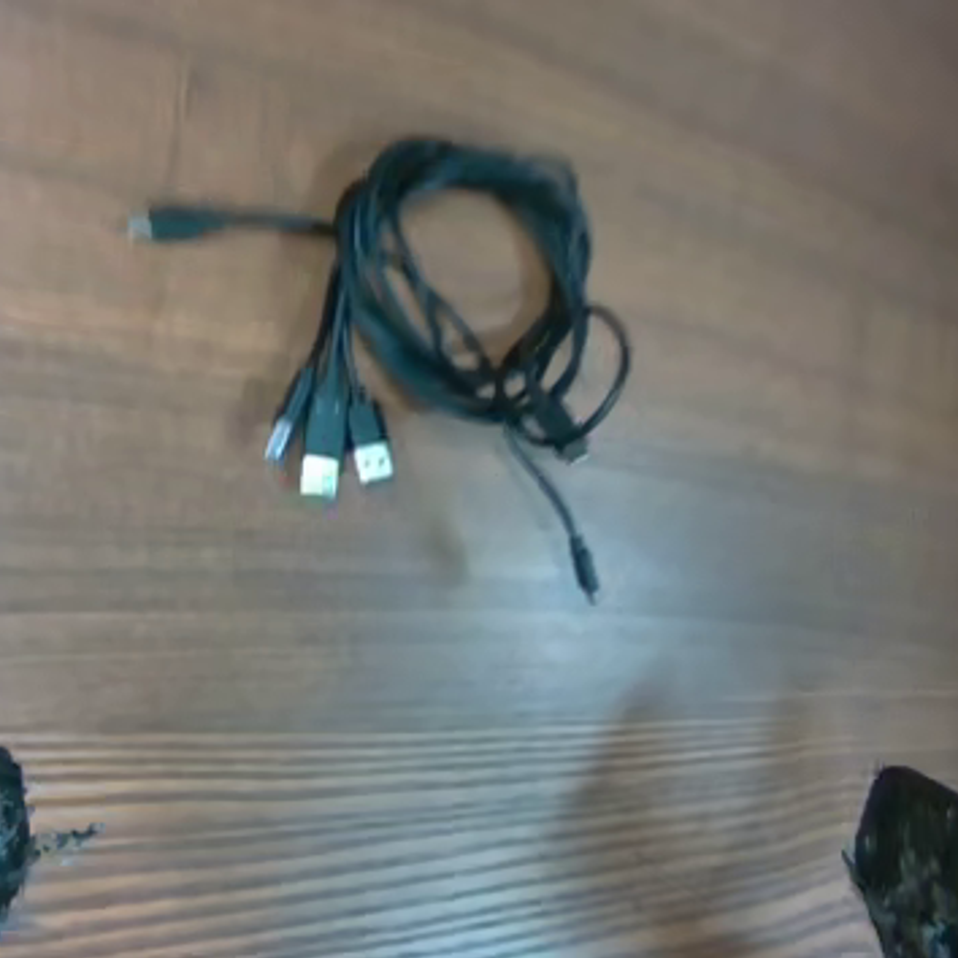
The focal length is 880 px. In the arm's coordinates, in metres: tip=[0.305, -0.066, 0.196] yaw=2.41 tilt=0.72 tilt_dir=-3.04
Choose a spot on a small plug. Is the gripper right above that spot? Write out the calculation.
Small plug: pixel (372, 447)
Where the gripper would land: (108, 623)
Offset right in the picture ≈ 0.086 m
Offset up in the picture ≈ 0.060 m
Picture right, in the arm's axes = (cos(yaw), sin(yaw)) = (cos(2.41), sin(2.41)) = (-0.744, 0.668)
Picture up, in the arm's axes = (-sin(yaw), cos(yaw)) = (-0.668, -0.744)
Move = offset right × picture right + offset up × picture up = 0.086 × (-0.744, 0.668) + 0.060 × (-0.668, -0.744) = (-0.104, 0.013) m
New position = tip + move = (0.305, -0.066) + (-0.104, 0.013) = (0.201, -0.053) m
Distance to move = √((-0.104)² + 0.013²) = 0.105 m
Lined up (within 0.02 m)? 0.105 ≥ 0.02, so no
